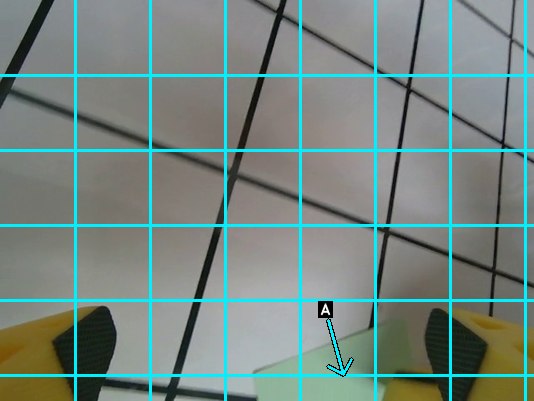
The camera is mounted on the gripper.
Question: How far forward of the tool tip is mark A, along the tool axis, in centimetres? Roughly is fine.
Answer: 5 cm.

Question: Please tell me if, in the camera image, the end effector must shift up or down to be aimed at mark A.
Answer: Down.

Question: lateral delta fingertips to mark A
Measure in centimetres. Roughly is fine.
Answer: 4 cm to the right.

